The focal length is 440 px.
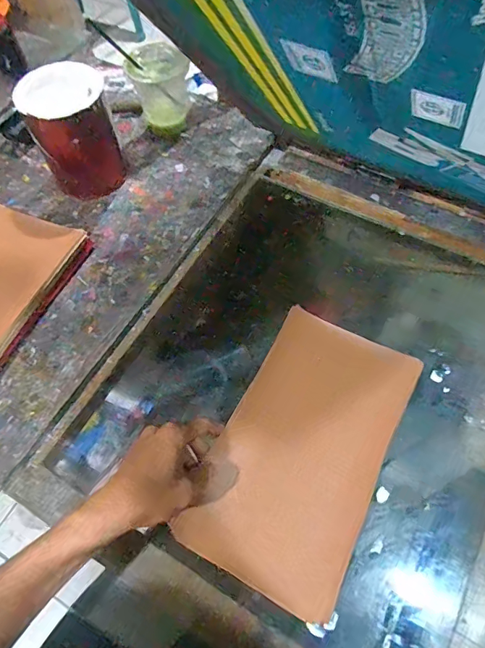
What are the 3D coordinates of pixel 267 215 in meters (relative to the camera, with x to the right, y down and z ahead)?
(0.035, -0.154, 0.625)

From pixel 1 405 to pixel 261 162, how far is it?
1.595 ft

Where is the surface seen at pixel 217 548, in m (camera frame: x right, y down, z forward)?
(-0.024, 0.215, 0.421)

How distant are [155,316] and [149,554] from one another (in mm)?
264

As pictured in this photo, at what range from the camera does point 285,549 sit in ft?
1.353

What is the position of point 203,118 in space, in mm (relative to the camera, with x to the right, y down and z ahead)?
(-63, -332, 710)

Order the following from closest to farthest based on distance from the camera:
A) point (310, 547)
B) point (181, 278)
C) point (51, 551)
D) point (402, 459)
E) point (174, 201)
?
point (51, 551) → point (310, 547) → point (402, 459) → point (181, 278) → point (174, 201)

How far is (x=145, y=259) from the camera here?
23.14 inches

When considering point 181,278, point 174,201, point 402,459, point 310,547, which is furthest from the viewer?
point 174,201

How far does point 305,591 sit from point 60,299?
42.4 cm

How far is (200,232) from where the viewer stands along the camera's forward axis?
23.81 inches

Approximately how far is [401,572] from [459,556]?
58mm

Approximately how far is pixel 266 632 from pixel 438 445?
246 millimetres

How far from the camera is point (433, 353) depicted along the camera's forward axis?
0.508 metres

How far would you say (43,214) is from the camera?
62.6 cm

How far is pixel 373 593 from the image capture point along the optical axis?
399 mm

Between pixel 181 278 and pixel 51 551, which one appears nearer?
pixel 51 551

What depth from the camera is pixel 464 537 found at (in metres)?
0.421

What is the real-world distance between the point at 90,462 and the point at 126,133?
1.638 feet

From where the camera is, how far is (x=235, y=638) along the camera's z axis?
1.319 ft

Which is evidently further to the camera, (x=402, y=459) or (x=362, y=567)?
(x=402, y=459)

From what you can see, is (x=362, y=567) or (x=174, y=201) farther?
(x=174, y=201)

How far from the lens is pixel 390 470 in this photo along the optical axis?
447mm
